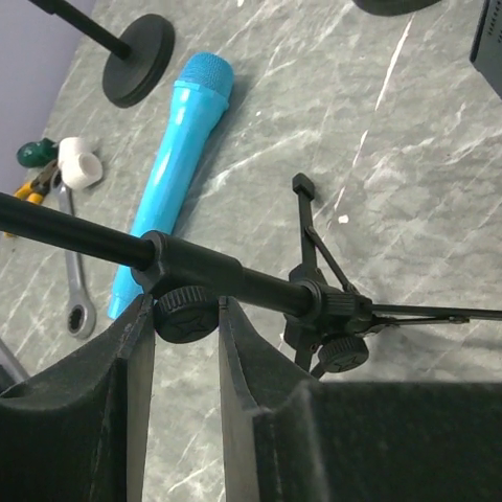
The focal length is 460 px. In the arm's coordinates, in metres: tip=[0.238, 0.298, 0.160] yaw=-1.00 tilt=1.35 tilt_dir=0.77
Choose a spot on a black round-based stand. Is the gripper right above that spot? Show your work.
Black round-based stand: pixel (142, 47)
Where the gripper would land: (304, 340)
Gap right in the image ≈ -0.198 m
Gap up in the image ≈ 0.355 m
Image right, in the arm's axes = (cos(yaw), sin(yaw)) = (cos(-1.00), sin(-1.00)) = (0.540, -0.841)
Image up, in the arm's axes = (-sin(yaw), cos(yaw)) = (0.841, 0.540)
Move = gap right * image right + gap up * image up = -0.198 * (0.540, -0.841) + 0.355 * (0.841, 0.540) = (0.192, 0.358) m
Goal = tip + move = (0.238, 0.298) + (0.192, 0.358) = (0.430, 0.656) m
Length of the move = sqrt(0.192^2 + 0.358^2) = 0.406 m
Lined up (within 0.02 m)? 0.406 >= 0.02, so no
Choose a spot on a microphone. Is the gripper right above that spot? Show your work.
Microphone: pixel (204, 84)
Where the gripper would land: (304, 340)
Gap right in the image ≈ -0.089 m
Gap up in the image ≈ 0.222 m
Image right, in the arm's axes = (cos(yaw), sin(yaw)) = (cos(-1.00), sin(-1.00)) = (0.540, -0.841)
Image up, in the arm's axes = (-sin(yaw), cos(yaw)) = (0.841, 0.540)
Move = gap right * image right + gap up * image up = -0.089 * (0.540, -0.841) + 0.222 * (0.841, 0.540) = (0.139, 0.195) m
Goal = tip + move = (0.238, 0.298) + (0.139, 0.195) = (0.377, 0.493) m
Length of the move = sqrt(0.139^2 + 0.195^2) = 0.239 m
Lined up (within 0.02 m)? 0.239 >= 0.02, so no
